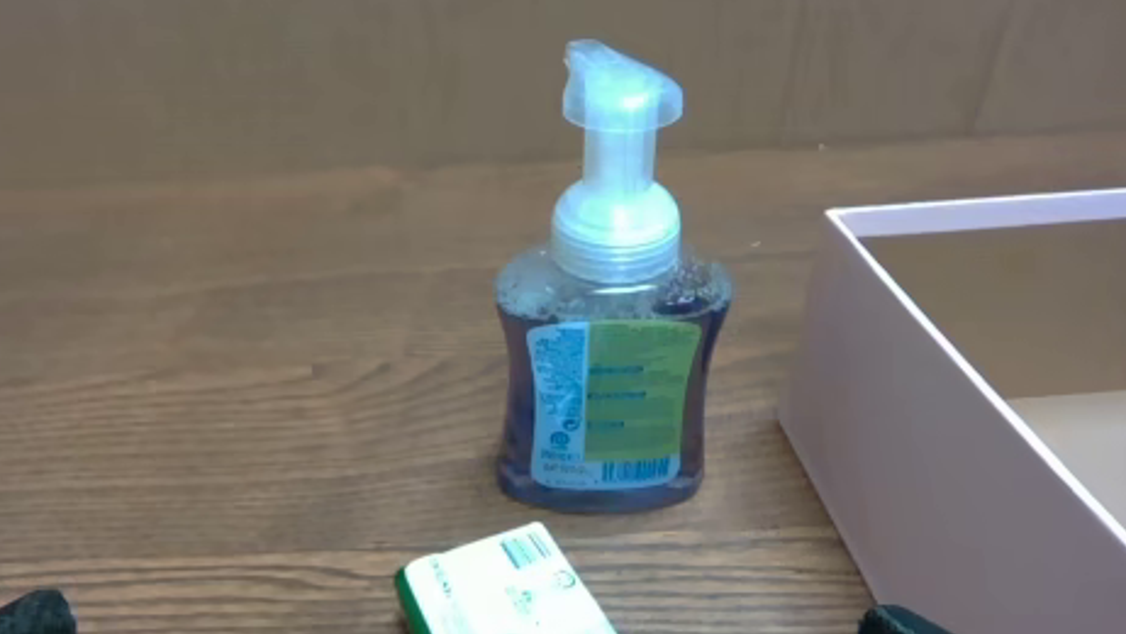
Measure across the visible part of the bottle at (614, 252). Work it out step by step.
Physical size ≈ 16.7 cm
Edges: (614, 52), (614, 510)
Size in pixels = 510 - 52 = 458 px
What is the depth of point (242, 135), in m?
0.577
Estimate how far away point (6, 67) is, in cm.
54.4
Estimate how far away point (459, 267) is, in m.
0.474
